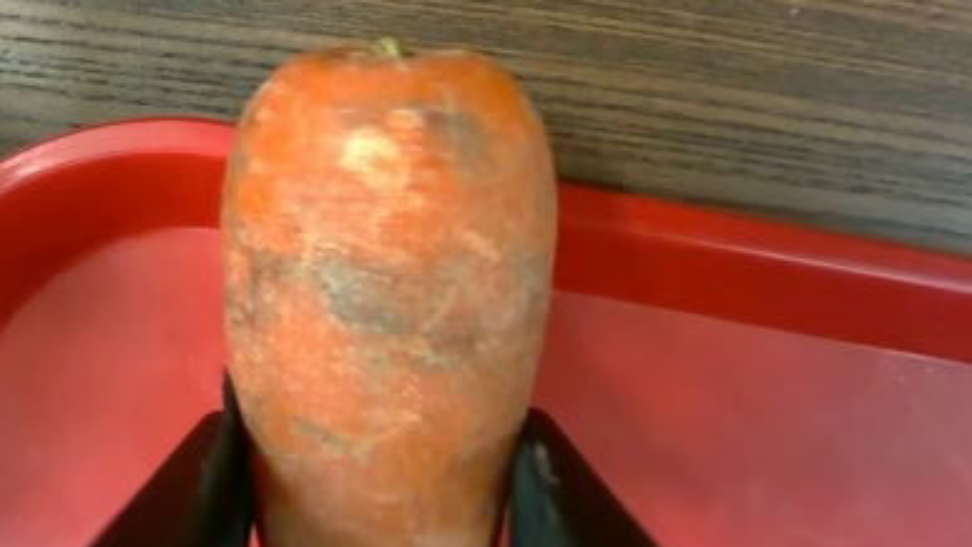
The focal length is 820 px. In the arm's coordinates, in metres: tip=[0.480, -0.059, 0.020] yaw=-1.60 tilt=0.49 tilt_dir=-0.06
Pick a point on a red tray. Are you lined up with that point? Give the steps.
Red tray: at (875, 417)
Going straight down, the gripper lands at: (375, 453)
Offset right in the image ≈ 0.080 m
Offset up in the image ≈ -0.004 m
Image right, in the arm's axes = (cos(yaw), sin(yaw)) = (cos(-1.60), sin(-1.60)) = (-0.029, -1.000)
Image up, in the arm's axes = (-sin(yaw), cos(yaw)) = (1.000, -0.029)
Move = offset right · image right + offset up · image up = 0.080 · (-0.029, -1.000) + (-0.004) · (1.000, -0.029) = (-0.006, -0.080) m
Goal = tip + move = (0.480, -0.059) + (-0.006, -0.080) = (0.474, -0.139) m
Distance to move = √((-0.006)² + (-0.080)²) = 0.080 m
Lined up (within 0.02 m)? 0.080 ≥ 0.02, so no
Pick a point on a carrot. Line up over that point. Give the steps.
Carrot: at (390, 179)
Going straight down, the gripper lands at: (375, 453)
Offset right in the image ≈ 0.001 m
Offset up in the image ≈ 0.032 m
Image right, in the arm's axes = (cos(yaw), sin(yaw)) = (cos(-1.60), sin(-1.60)) = (-0.029, -1.000)
Image up, in the arm's axes = (-sin(yaw), cos(yaw)) = (1.000, -0.029)
Move = offset right · image right + offset up · image up = 0.001 · (-0.029, -1.000) + 0.032 · (1.000, -0.029) = (0.032, -0.002) m
Goal = tip + move = (0.480, -0.059) + (0.032, -0.002) = (0.512, -0.061) m
Distance to move = √(0.032² + (-0.002)²) = 0.032 m
Lined up already (within 0.02 m)? 0.032 ≥ 0.02, so no
